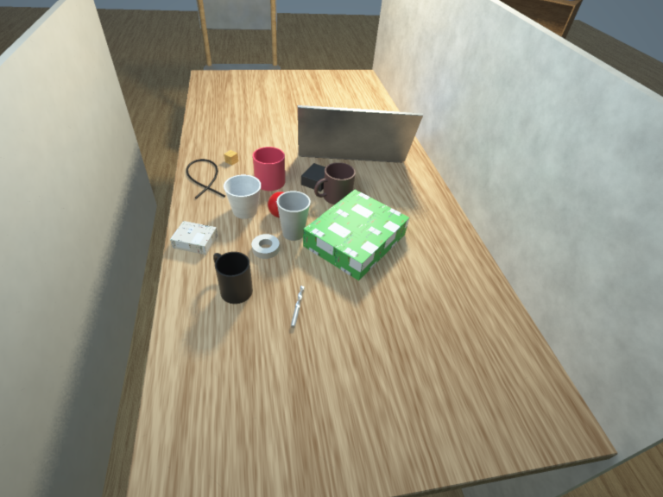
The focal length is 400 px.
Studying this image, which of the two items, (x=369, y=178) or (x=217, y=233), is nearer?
(x=217, y=233)

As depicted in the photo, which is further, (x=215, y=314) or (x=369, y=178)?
(x=369, y=178)

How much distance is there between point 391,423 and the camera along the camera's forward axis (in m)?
0.68

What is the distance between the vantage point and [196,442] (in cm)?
63.1

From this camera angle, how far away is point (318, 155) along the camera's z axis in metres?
1.23

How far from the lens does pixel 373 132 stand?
3.696 ft

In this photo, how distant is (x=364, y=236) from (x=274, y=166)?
0.33 meters

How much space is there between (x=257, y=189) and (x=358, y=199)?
0.851 feet

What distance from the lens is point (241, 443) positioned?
635 mm

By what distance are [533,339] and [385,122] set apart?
656 millimetres

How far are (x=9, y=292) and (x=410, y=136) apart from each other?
1.04 m

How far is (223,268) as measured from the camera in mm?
825

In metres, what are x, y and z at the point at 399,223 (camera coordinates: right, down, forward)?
(0.164, -0.060, 0.956)

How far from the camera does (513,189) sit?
884 millimetres

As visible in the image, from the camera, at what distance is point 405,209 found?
1092mm

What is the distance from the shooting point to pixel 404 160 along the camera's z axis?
1247 millimetres

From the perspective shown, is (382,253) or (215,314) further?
(382,253)

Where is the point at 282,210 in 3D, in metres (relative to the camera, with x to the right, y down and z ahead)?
(-0.111, -0.086, 0.901)

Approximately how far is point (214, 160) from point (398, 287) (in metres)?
0.68

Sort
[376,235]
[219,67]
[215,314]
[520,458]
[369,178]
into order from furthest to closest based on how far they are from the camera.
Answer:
[219,67] > [369,178] > [376,235] > [215,314] > [520,458]

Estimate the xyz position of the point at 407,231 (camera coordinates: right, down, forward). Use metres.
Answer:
(0.198, -0.044, 1.027)

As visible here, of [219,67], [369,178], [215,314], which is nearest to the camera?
[215,314]

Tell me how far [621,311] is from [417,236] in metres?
0.47
